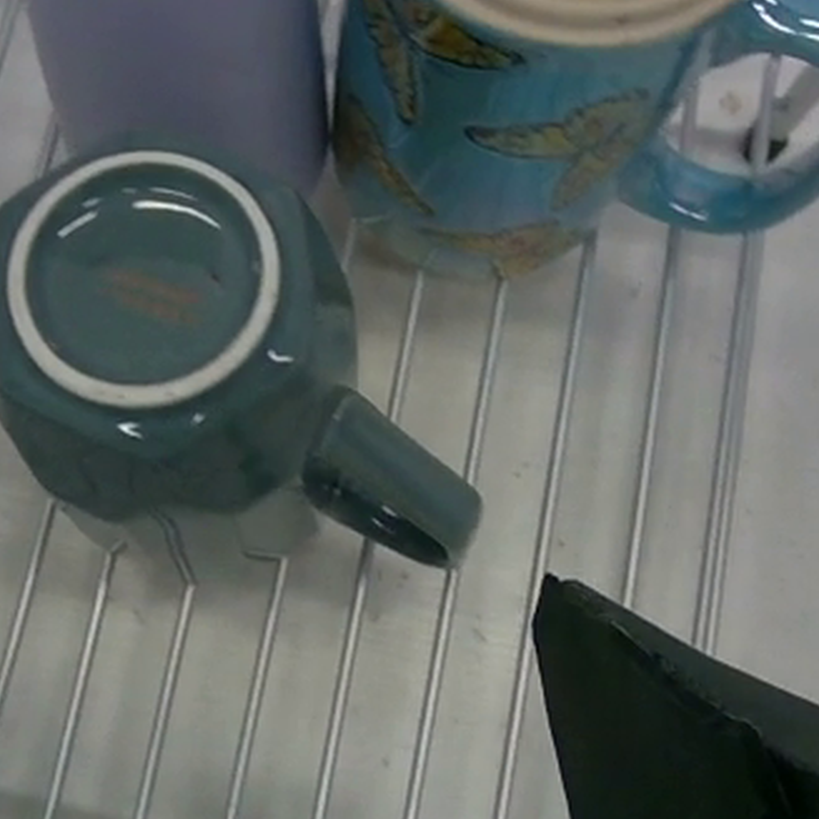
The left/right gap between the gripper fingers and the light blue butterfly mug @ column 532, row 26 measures 5.2cm right.
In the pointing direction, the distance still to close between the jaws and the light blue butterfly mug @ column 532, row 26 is 10.0cm.
